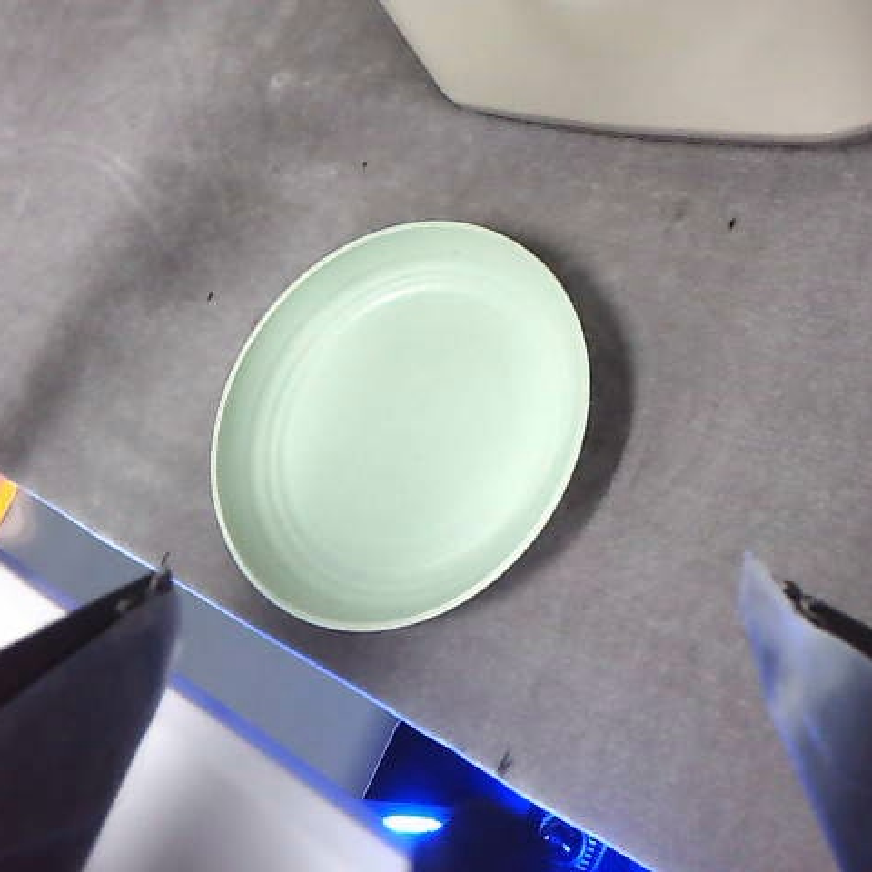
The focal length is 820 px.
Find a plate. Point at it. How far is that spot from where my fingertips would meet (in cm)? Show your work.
Where the fingertips would meet: pixel (467, 591), depth ≈ 13.4 cm
Plate: pixel (400, 426), depth ≈ 39.7 cm
Forward = object depth - fingertip depth = 39.7 - 13.4 = 26.3 cm
Right of the fingertips ≈ -3.3 cm
Down from the fingertips ≈ -2.9 cm
Distance = √(forward² + right² + down²) = √(26.3² + (-3.3)² + (-2.9)²) = 26.7 cm
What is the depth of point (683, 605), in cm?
32.1
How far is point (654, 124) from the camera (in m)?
0.37
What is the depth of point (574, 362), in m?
0.35
